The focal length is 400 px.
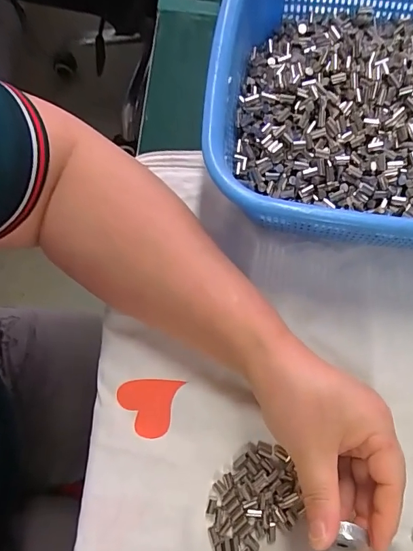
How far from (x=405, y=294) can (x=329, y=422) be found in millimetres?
134

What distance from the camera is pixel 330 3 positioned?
0.330 metres

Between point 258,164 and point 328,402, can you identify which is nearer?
point 328,402

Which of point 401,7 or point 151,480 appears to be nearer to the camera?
point 151,480

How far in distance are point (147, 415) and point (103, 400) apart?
34 millimetres

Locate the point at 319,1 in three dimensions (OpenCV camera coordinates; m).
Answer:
(0.092, -0.206, 0.331)

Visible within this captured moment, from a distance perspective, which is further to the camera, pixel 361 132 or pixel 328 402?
pixel 361 132

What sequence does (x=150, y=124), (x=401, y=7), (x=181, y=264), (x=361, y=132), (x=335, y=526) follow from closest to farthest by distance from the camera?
(x=335, y=526) → (x=181, y=264) → (x=361, y=132) → (x=401, y=7) → (x=150, y=124)

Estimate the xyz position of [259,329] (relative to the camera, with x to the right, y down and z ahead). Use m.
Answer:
(0.033, 0.034, 0.237)

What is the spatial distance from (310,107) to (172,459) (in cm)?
26.9

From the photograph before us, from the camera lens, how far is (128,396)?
29.4cm

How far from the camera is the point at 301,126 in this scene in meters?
0.302

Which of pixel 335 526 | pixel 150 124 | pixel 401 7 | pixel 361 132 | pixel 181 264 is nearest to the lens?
pixel 335 526

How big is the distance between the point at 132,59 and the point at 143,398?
47.95 inches

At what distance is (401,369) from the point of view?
274 mm

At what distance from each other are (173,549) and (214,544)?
0.028 meters

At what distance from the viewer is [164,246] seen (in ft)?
0.875

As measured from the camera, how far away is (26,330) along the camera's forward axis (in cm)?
47.6

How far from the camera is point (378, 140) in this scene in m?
0.283

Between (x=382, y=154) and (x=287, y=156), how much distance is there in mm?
66

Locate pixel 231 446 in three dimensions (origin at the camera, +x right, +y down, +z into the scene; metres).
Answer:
(0.020, 0.123, 0.274)

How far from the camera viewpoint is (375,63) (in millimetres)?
299

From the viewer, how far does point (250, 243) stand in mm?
316
